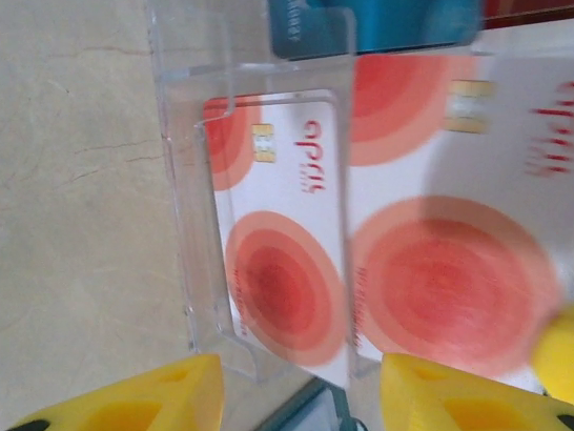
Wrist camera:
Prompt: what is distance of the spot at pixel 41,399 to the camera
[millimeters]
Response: 119 mm

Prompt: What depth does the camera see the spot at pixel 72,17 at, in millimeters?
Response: 111 mm

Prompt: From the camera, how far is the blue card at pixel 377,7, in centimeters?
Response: 10.7 cm

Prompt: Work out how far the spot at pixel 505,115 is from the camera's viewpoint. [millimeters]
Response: 90 mm

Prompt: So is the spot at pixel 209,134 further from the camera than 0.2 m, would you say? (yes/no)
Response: no

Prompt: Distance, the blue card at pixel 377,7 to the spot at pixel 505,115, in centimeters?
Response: 4.4 cm

